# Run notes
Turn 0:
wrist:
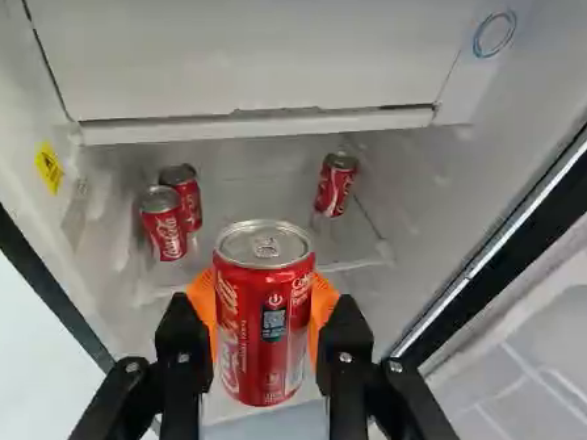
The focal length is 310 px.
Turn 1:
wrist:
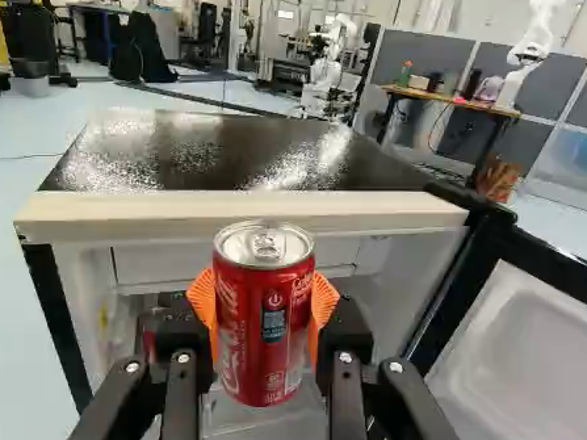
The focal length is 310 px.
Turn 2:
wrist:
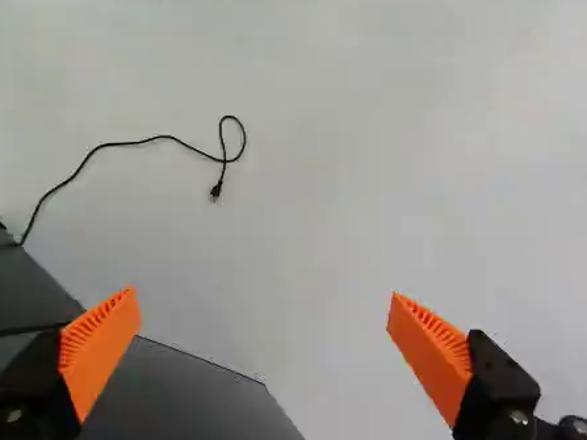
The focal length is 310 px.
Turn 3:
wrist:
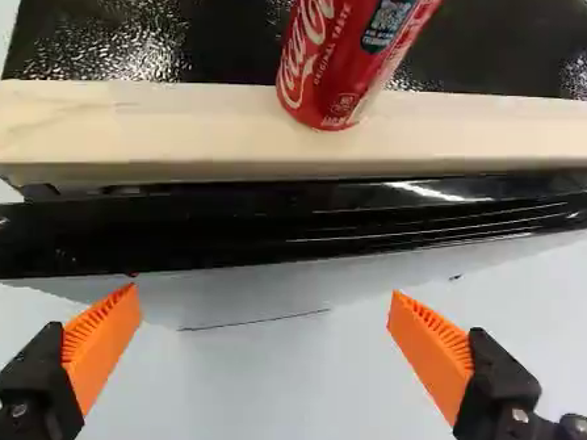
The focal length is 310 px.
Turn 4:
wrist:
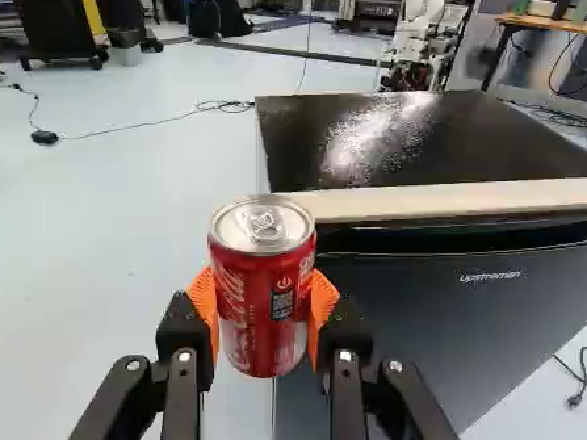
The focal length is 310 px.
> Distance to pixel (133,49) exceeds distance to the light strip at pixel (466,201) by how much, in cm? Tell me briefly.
323.4 cm farther.
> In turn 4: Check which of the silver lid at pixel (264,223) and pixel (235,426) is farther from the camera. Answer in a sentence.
Pixel (235,426) is further.
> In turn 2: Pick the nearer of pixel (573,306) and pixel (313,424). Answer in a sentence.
Pixel (313,424) is in front.
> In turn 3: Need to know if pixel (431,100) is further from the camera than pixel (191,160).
Yes
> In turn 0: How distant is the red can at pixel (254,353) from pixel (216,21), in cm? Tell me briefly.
Straight line: 21.4 cm.
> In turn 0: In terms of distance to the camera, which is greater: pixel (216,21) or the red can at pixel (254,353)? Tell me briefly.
Pixel (216,21), by depth.
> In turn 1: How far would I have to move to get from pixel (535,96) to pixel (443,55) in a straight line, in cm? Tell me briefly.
Straight line: 86.9 cm.
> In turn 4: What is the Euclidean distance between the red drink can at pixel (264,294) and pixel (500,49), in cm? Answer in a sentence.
The distance is about 339.5 cm.
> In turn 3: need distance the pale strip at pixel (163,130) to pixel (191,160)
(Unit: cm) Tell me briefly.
About 2.3 cm.
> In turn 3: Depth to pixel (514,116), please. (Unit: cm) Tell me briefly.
Estimated at 22.9 cm.
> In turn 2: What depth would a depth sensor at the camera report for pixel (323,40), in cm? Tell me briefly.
120.5 cm.
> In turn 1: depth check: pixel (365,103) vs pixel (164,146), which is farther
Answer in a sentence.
The more distant is pixel (365,103).
